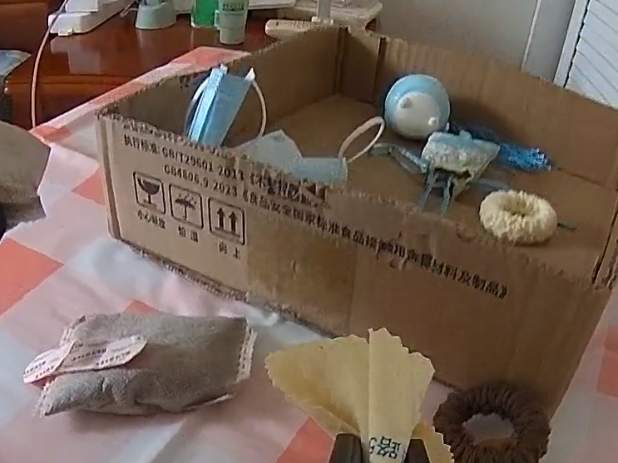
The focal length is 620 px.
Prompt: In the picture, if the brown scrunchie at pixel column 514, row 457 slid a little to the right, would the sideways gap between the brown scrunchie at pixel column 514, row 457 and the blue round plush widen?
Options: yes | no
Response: yes

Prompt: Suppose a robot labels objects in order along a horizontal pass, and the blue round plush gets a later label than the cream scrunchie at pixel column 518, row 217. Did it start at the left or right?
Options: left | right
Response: right

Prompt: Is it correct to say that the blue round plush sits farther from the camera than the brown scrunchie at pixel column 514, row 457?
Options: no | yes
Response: yes

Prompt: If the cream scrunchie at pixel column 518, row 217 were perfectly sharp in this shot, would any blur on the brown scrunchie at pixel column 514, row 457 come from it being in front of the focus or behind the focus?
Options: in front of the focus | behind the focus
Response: in front of the focus

